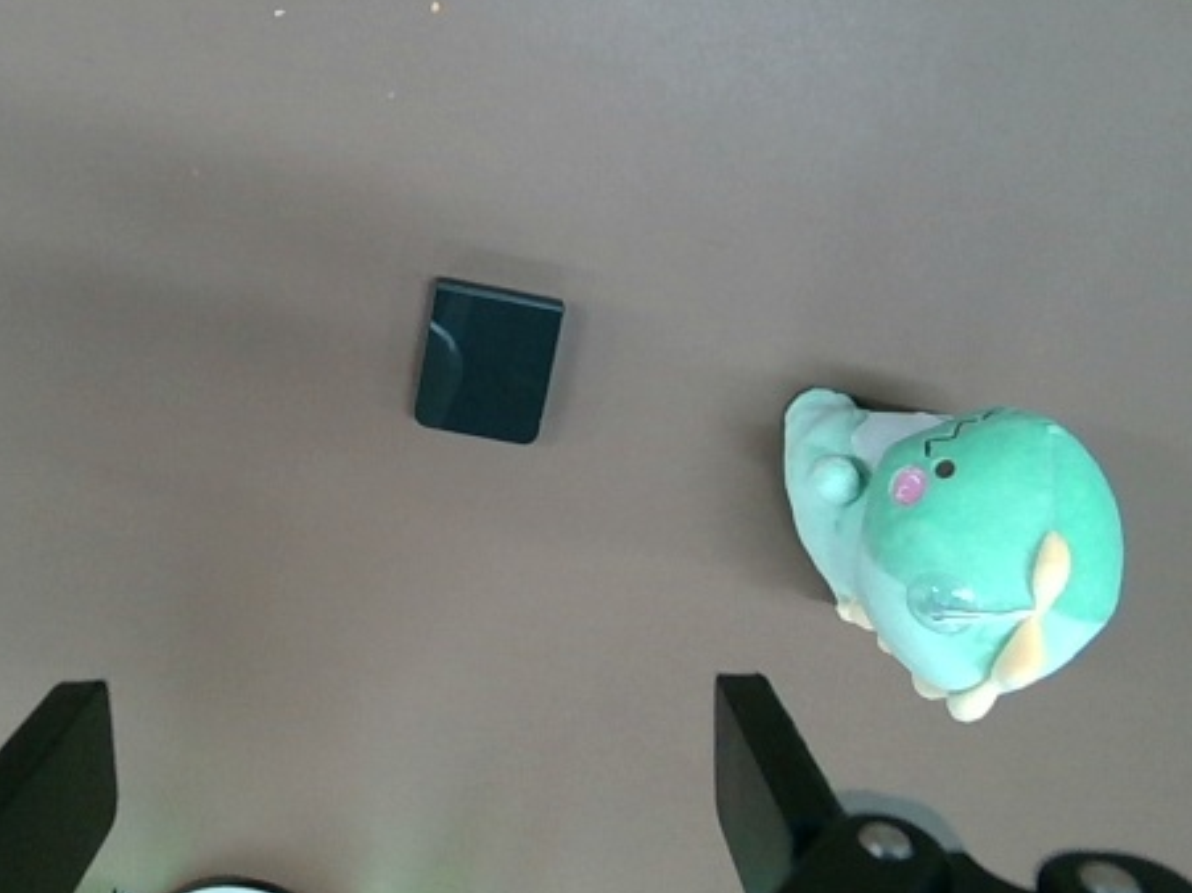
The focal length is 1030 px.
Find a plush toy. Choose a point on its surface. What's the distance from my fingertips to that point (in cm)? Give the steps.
Where the fingertips would meet: pixel (414, 696), depth ≈ 16.4 cm
Plush toy: pixel (960, 537), depth ≈ 41.0 cm
Ahead = object depth − fingertip depth = 41.0 − 16.4 = 24.6 cm
Right of the fingertips ≈ 20.4 cm
Down from the fingertips ≈ 2.6 cm
Straight-line distance = √(ahead² + right² + down²) = √(24.6² + 20.4² + 2.6²) = 32.1 cm
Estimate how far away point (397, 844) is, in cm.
65.3
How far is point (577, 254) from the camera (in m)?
0.56
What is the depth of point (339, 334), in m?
0.58
